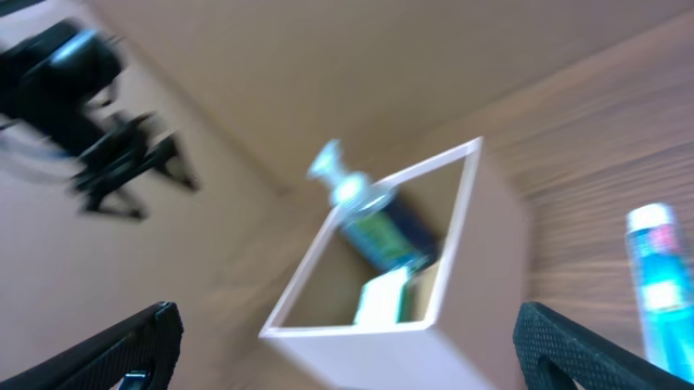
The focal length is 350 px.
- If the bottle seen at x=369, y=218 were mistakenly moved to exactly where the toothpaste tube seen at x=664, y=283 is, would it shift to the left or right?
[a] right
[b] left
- [a]
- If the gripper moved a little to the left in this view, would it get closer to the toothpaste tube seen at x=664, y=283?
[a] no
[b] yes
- [a]
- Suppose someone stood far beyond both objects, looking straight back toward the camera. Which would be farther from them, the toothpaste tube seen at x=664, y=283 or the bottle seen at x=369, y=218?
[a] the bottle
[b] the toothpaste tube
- [b]
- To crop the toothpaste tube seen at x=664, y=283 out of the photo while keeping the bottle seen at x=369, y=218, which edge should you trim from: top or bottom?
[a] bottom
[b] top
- [a]
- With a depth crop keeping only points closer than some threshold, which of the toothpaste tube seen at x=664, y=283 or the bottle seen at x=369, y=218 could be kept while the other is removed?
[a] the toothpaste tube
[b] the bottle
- [a]
